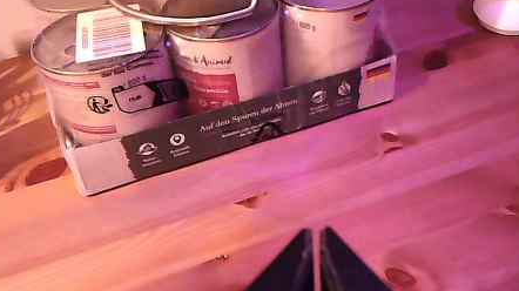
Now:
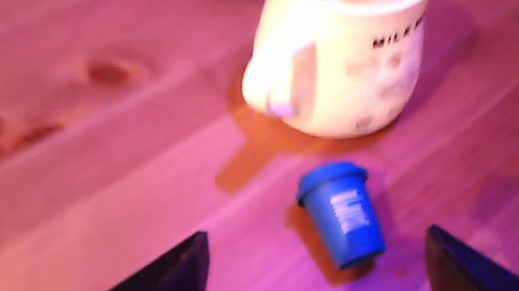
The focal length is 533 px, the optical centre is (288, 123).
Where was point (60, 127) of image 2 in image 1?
out of view
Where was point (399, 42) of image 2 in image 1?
out of view
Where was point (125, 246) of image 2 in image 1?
out of view
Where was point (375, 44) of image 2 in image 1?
out of view
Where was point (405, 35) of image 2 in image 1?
out of view
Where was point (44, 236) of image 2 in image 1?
out of view
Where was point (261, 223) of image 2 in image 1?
out of view
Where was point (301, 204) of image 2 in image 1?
out of view
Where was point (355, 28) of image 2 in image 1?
out of view
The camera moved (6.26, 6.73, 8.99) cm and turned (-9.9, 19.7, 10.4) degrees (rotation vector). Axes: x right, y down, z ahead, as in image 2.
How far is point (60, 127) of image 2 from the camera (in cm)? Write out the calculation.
Same point in image 1: out of view, so can't triangulate
Depth by eye ≈ 28.7 cm
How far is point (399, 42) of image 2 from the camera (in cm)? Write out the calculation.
Same point in image 1: out of view, so can't triangulate
Depth by eye ≈ 25.1 cm
